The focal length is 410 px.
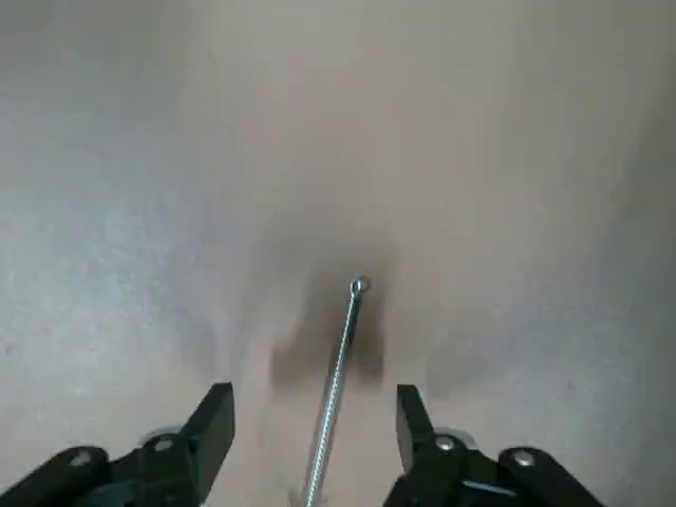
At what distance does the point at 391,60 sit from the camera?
0.494 feet

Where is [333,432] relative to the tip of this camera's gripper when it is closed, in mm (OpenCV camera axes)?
(6, 20, 17)

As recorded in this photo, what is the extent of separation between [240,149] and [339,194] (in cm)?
4.2

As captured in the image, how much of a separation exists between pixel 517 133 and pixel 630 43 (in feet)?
0.16

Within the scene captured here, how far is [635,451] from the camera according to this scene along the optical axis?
166mm

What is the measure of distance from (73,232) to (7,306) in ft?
0.15

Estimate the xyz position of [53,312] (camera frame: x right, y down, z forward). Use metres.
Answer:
(-0.121, 0.024, 0.172)

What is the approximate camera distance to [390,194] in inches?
6.19

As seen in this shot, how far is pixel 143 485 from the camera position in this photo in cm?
8.1

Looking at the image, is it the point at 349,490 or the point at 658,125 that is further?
the point at 349,490

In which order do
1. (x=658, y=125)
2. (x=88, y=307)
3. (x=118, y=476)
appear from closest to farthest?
(x=118, y=476) < (x=658, y=125) < (x=88, y=307)

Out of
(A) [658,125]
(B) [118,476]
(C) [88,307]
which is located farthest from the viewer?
(C) [88,307]

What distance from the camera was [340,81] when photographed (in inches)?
6.00

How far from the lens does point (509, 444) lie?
0.554 ft

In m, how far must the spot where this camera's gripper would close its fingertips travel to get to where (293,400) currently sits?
0.02

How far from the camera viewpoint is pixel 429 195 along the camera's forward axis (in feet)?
0.51

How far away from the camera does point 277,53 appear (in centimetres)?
15.2

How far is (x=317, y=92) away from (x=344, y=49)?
0.061 ft

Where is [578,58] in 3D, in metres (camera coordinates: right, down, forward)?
(0.086, -0.071, 0.147)

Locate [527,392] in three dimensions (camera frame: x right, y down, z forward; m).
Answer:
(0.076, 0.056, 0.165)

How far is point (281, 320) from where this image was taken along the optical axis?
16.7cm

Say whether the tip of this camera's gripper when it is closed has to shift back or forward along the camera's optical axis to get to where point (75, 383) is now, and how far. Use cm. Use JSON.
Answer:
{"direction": "forward", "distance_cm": 2.0}

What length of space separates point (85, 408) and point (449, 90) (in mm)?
200

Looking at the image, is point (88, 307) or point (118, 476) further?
point (88, 307)

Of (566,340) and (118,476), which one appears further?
(566,340)

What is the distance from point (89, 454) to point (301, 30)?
0.15 meters

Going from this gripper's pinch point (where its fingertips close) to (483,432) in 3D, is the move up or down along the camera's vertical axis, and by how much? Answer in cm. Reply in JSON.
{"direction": "down", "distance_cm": 1.9}
